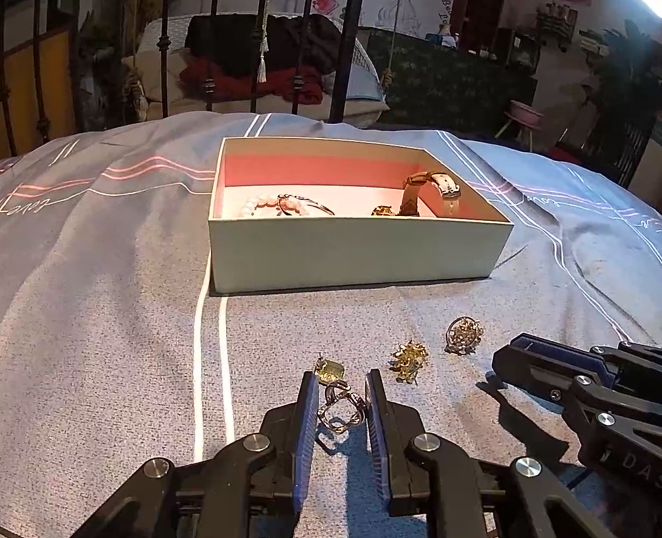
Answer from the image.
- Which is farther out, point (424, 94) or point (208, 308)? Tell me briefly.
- That would be point (424, 94).
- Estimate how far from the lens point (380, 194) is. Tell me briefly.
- 0.322 m from the camera.
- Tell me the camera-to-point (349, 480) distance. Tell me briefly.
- Roughly 0.110 m.
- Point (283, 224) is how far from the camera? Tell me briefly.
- About 0.169 m from the camera.
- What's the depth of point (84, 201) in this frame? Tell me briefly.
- 0.242 m or so.
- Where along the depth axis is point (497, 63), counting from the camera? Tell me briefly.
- 2.346 m from the camera.
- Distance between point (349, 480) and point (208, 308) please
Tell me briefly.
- It's about 0.115 m.
